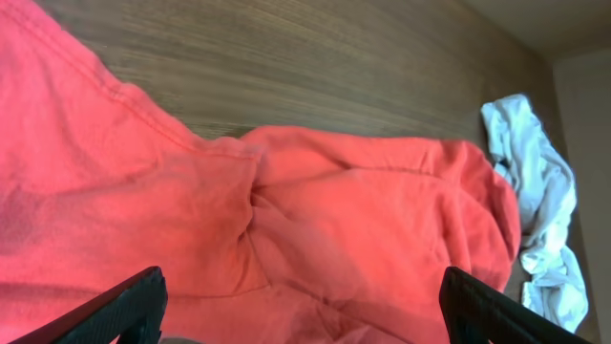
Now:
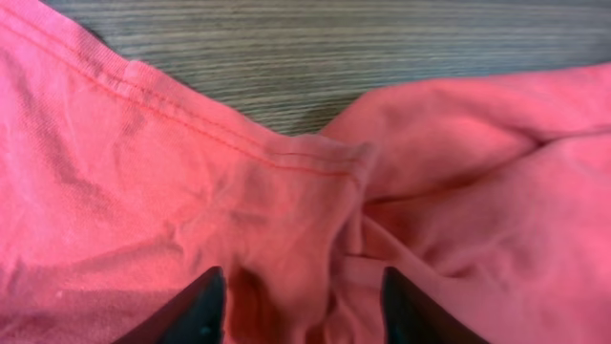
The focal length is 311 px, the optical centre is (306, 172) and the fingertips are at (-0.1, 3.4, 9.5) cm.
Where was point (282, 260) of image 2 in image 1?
[202, 203]
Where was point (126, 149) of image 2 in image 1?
[111, 133]
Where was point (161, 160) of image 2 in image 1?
[132, 143]
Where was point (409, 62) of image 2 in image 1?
[285, 117]
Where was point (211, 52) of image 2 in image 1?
[172, 87]
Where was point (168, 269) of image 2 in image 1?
[125, 202]
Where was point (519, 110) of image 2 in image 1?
[339, 151]
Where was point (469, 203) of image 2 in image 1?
[307, 189]
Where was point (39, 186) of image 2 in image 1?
[46, 143]
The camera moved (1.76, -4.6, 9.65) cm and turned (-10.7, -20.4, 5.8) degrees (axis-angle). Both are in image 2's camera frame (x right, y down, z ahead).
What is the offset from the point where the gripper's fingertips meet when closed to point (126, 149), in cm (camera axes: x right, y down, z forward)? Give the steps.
Same point in image 1: (111, 133)
Lens distortion: small
Corrected for the turn = (111, 133) rotated by (10.7, 20.4, -5.8) degrees = (233, 94)
Parallax in x = 233 - 126 = 107 px
Pixels from centre = 233 - 306 = -73 px
Depth = (focal length · move right - pixels from centre · move ahead) / parallax = (311 · 1.76 - (-73) · 9.65) / 107 = (547.36 - (-704.45)) / 107 = 1251.81 / 107 = 11.7 cm
Right of the camera = (x - centre x) · depth / focal length = (126 - 306) · 11.7 / 311 = -6.8 cm
Down from the camera = (y - centre y) · depth / focal length = (149 - 172) · 11.7 / 311 = -0.9 cm
Offset = (right, down, depth) - fingertips = (-6.8, -0.9, 11.7) - (-0.1, 3.4, 9.5) = (-6.7, -4.3, 2.2) cm
Between the fingers? no
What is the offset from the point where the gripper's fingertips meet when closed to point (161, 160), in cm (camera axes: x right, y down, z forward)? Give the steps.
Same point in image 1: (132, 143)
Lens distortion: small
Corrected for the turn = (132, 143) rotated by (10.7, 20.4, -5.8) degrees = (250, 101)
Parallax in x = 250 - 161 = 89 px
Pixels from centre = 250 - 306 = -56 px
Depth = (focal length · move right - pixels from centre · move ahead) / parallax = (311 · 1.76 - (-56) · 9.65) / 89 = (547.36 - (-540.4)) / 89 = 1087.76 / 89 = 12.2 cm
Right of the camera = (x - centre x) · depth / focal length = (161 - 306) · 12.2 / 311 = -5.7 cm
Down from the camera = (y - centre y) · depth / focal length = (160 - 172) · 12.2 / 311 = -0.5 cm
Offset = (right, down, depth) - fingertips = (-5.7, -0.5, 12.2) - (-0.1, 3.4, 9.5) = (-5.6, -3.9, 2.7) cm
Between the fingers? no
